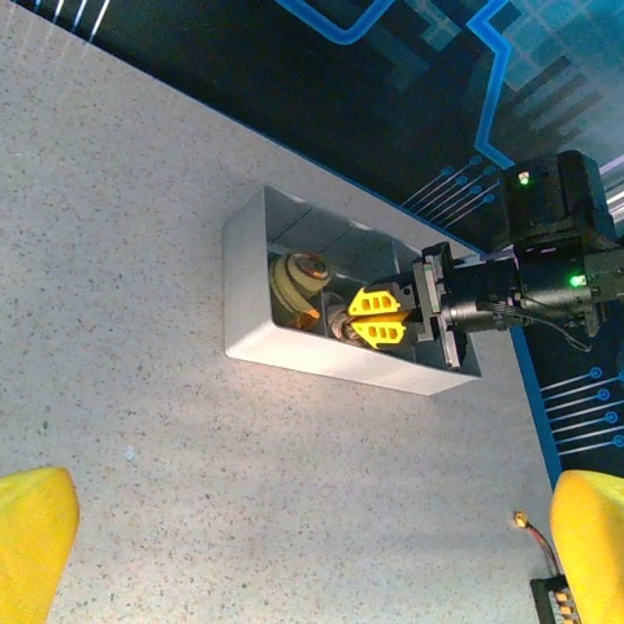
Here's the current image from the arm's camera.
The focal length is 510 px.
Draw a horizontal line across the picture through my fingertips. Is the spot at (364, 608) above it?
No.
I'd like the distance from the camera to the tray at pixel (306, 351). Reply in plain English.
The tray at pixel (306, 351) appears at a camera distance of 0.478 m.
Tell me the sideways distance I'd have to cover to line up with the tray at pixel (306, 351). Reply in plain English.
The left-right offset of the tray at pixel (306, 351) with respect to the end effector is 0.007 m left.
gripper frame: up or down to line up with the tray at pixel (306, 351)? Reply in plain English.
To aim directly at the tray at pixel (306, 351), the end effector must shift, in its own frame, down.
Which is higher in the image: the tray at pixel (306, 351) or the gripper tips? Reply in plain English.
In the image, the tray at pixel (306, 351) appears higher than the gripper tips.
